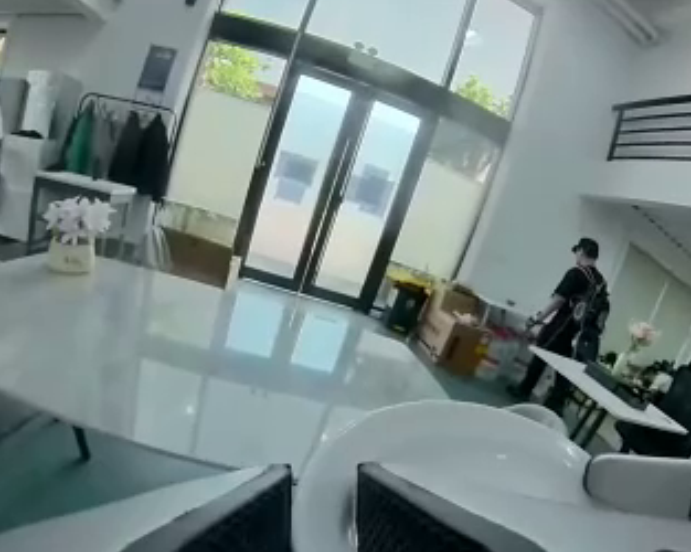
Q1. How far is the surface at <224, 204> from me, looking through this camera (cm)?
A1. 333.5 cm.

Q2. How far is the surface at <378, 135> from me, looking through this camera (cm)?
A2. 350.0 cm.

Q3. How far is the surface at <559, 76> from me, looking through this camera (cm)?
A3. 337.3 cm.

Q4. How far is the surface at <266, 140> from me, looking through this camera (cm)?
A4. 326.4 cm.

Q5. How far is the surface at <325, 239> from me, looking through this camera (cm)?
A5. 362.4 cm.

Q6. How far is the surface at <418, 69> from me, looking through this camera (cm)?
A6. 338.0 cm.

